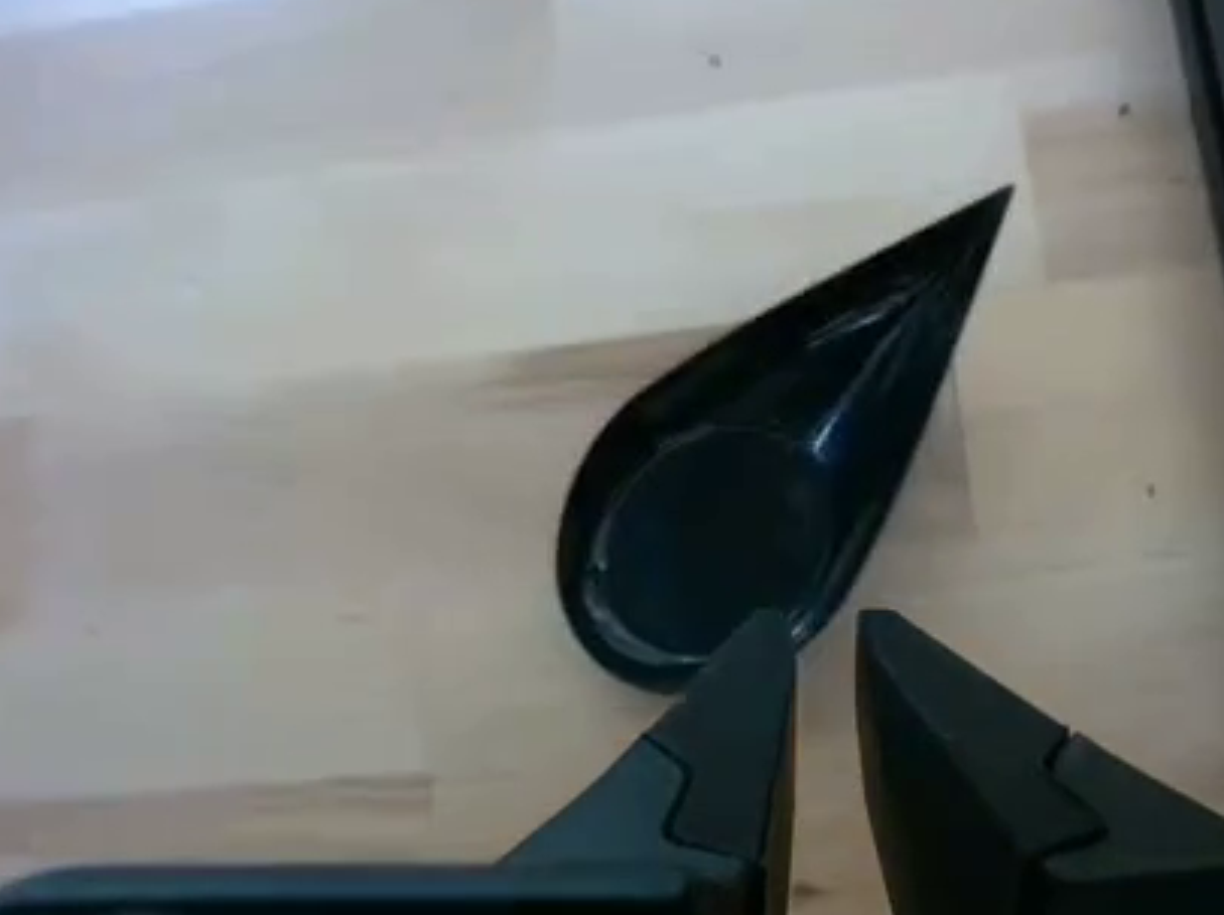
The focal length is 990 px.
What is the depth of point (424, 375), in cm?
18.5
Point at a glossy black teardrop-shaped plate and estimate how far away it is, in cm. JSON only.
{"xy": [744, 466], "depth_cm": 16.9}
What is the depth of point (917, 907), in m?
0.08
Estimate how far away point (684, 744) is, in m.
0.07
